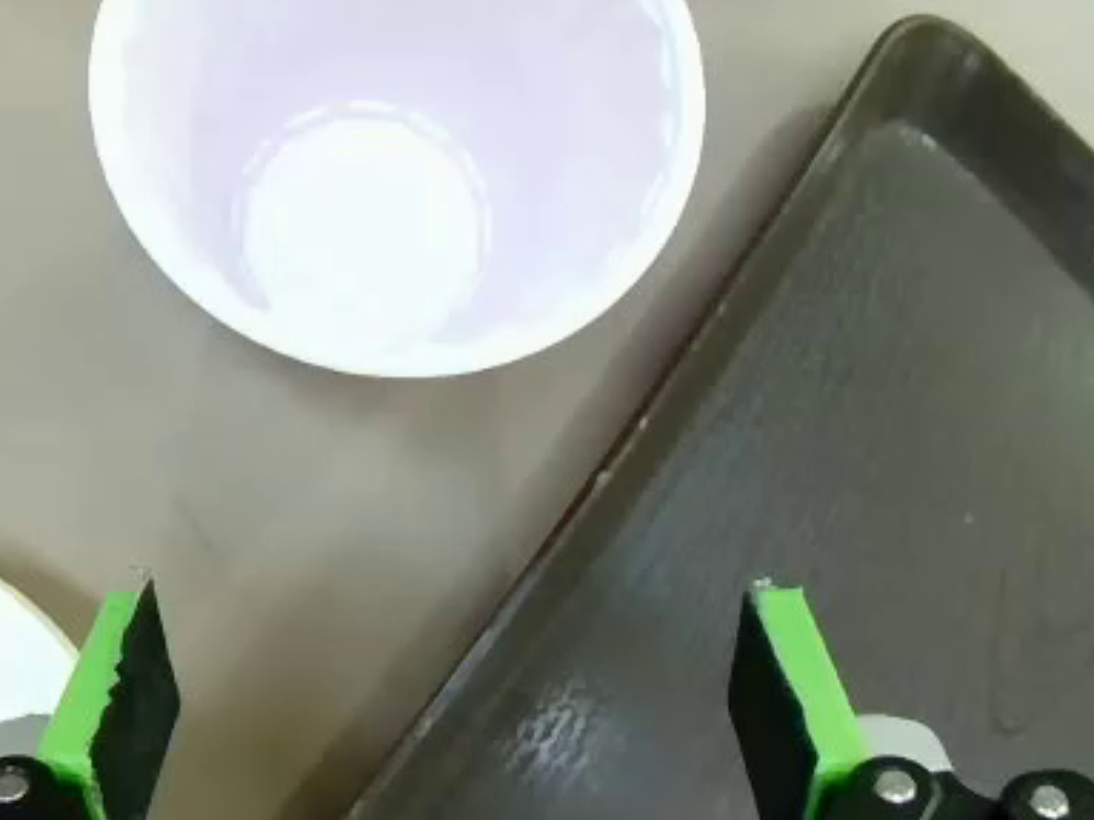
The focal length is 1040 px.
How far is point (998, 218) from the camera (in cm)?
28.2
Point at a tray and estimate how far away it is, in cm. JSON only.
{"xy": [1058, 550], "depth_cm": 26.7}
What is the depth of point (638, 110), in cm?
17.2
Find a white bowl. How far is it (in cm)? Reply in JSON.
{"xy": [398, 81], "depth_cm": 23.7}
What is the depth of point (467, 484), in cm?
25.1
